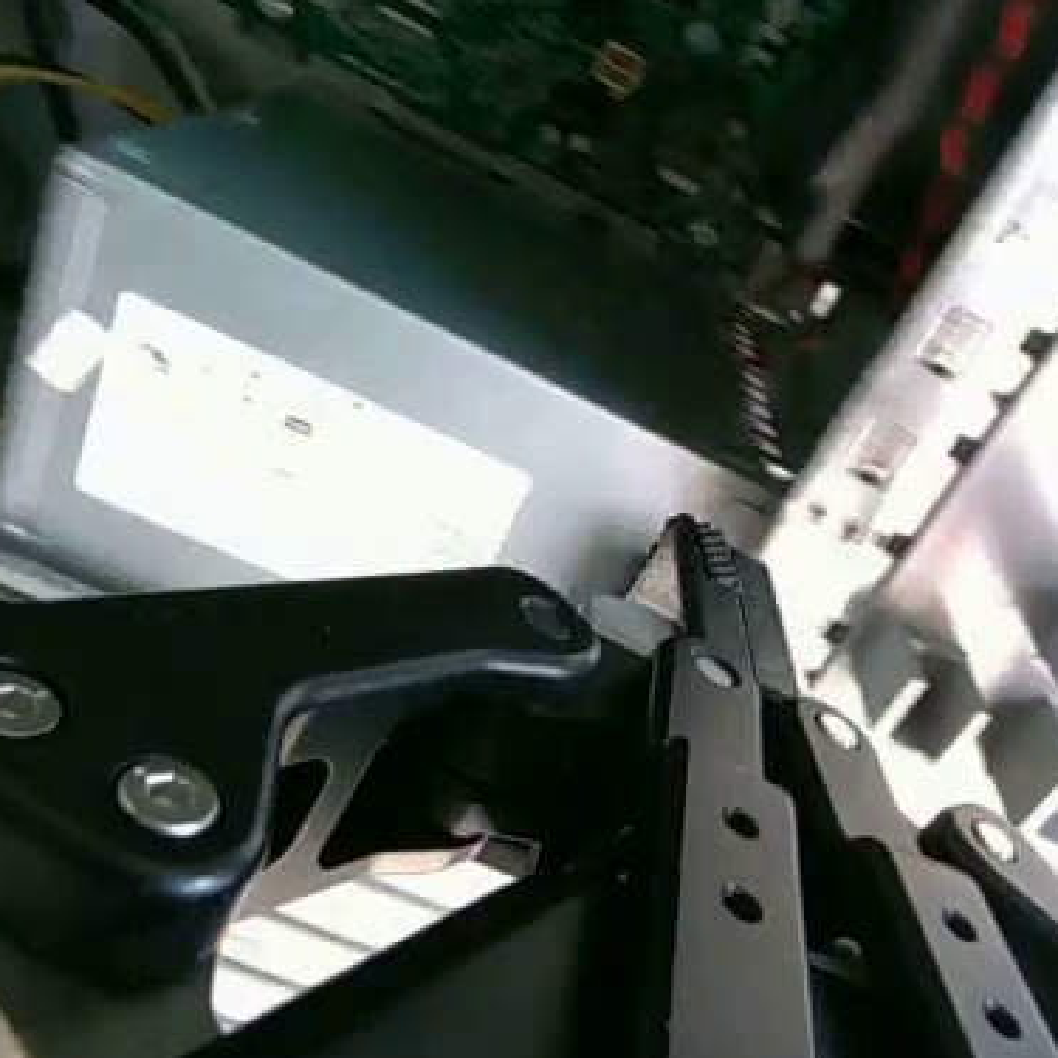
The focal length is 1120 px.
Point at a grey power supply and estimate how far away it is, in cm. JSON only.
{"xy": [320, 348], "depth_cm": 20.4}
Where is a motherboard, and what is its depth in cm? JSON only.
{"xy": [653, 100], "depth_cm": 30.7}
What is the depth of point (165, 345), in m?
0.205
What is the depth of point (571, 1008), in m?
0.079
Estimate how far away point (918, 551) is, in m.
0.385
